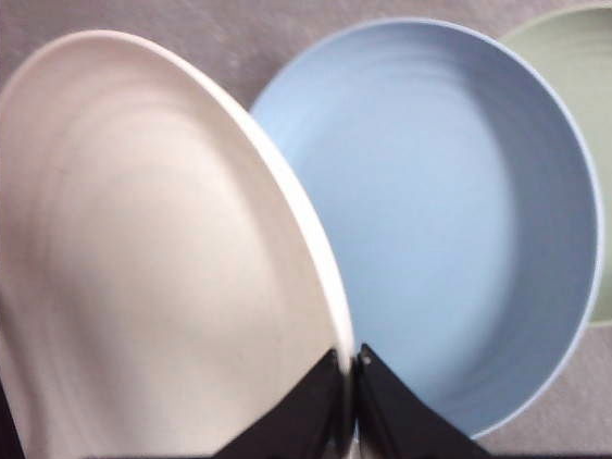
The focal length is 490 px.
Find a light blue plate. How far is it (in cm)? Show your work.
Location: (439, 160)
Opposite edges: (369, 23), (539, 391)
Span in the image = sqrt((539 - 369)**2 + (391 - 23)**2) = 405 px
True span ~ 18.0 cm
Depth = focal length * true span / span in the image = 490 * 18.0 / 405 = 21.8 cm
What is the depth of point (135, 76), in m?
0.155
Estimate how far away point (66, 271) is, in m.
0.203
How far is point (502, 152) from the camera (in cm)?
22.3
